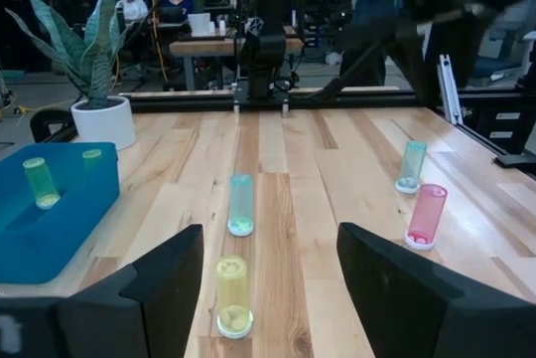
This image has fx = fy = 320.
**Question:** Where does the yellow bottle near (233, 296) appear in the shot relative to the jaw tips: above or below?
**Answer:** below

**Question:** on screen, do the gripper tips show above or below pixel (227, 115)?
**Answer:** below

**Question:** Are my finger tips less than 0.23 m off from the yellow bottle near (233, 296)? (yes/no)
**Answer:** yes

